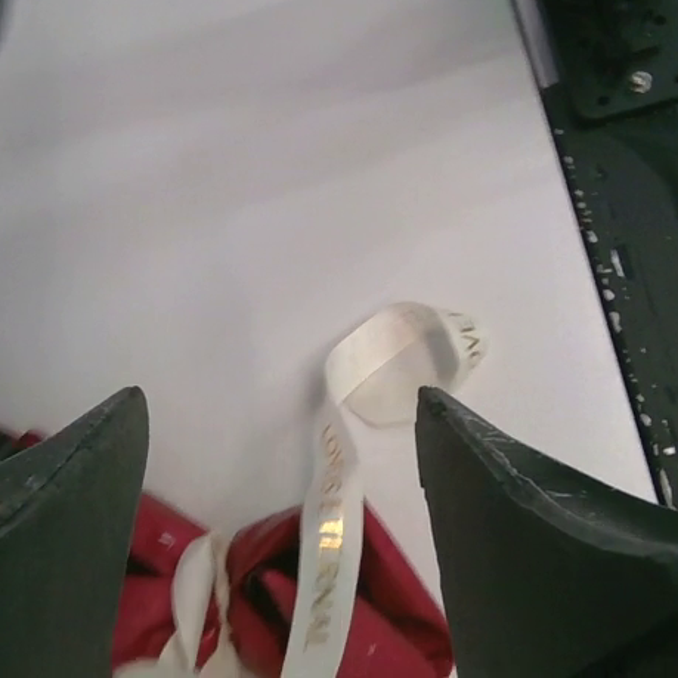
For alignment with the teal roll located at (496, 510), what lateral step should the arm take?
Not found.
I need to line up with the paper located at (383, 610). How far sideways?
0.045 meters right.
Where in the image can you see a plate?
Not in the image.
